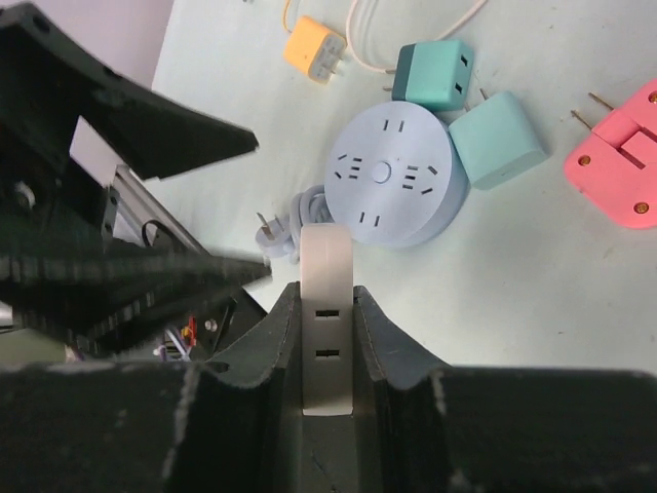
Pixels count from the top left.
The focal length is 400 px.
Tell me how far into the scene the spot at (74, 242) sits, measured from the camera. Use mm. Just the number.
145
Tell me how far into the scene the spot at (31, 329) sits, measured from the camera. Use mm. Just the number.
149
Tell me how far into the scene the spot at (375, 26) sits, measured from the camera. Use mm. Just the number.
326
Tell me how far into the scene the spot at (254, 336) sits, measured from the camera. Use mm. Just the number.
96
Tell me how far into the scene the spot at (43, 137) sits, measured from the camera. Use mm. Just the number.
182
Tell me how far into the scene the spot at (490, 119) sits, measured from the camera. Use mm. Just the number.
232
